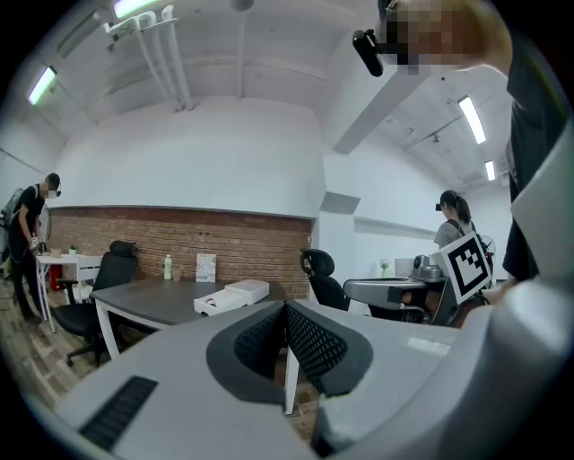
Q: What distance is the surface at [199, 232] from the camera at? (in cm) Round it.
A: approximately 122 cm
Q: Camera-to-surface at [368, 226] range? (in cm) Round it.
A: approximately 161 cm
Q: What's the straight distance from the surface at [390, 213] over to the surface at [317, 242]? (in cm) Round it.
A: approximately 122 cm
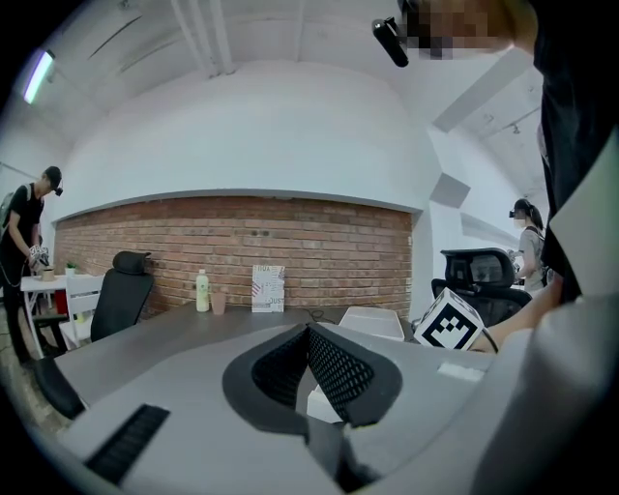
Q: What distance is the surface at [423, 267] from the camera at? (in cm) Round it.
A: approximately 89 cm
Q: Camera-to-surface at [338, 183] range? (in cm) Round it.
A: approximately 81 cm
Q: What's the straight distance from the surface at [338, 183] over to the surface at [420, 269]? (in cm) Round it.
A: approximately 84 cm
